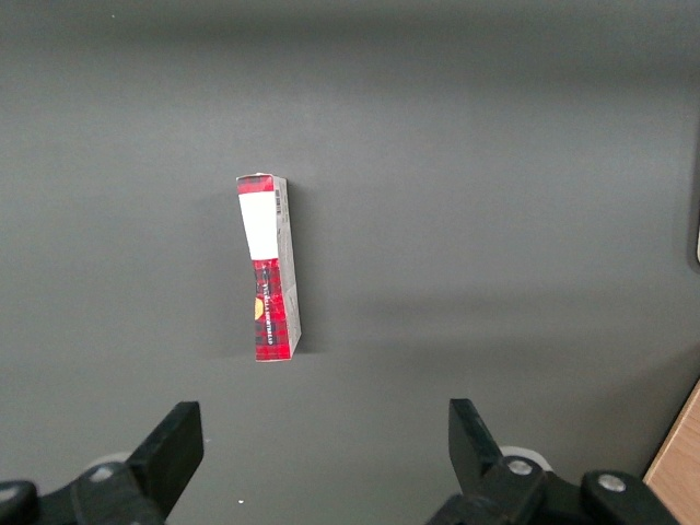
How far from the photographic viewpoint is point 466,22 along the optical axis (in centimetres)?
48.3

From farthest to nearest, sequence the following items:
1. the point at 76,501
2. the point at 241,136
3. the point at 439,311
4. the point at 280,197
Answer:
the point at 439,311
the point at 241,136
the point at 280,197
the point at 76,501

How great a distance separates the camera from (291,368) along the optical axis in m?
0.571

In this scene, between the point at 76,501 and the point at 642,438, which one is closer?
the point at 76,501

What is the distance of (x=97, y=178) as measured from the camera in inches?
20.27

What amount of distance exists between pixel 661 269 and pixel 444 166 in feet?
1.017

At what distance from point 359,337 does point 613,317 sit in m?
0.332

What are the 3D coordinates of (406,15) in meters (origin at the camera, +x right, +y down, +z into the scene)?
(0.061, -0.289, 0.482)

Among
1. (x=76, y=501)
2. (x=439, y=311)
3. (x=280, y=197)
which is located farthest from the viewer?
(x=439, y=311)

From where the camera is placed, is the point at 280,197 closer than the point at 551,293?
Yes

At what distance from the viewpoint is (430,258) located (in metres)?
0.535

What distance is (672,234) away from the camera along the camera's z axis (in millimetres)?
530

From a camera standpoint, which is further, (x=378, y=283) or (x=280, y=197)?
(x=378, y=283)

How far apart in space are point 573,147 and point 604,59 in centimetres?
10.2

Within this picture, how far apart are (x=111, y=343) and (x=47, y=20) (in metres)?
0.390

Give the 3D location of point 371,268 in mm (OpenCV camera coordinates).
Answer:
(23, 0, 538)

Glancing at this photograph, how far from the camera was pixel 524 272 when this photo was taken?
1.765 ft

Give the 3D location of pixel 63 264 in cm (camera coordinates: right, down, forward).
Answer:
(-36.6, -0.5, 53.4)

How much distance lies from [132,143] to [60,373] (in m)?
0.321

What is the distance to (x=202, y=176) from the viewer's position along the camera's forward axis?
0.515 m

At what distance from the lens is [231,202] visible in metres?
0.528

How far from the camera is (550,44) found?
0.487 metres

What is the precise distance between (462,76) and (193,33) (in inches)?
12.44
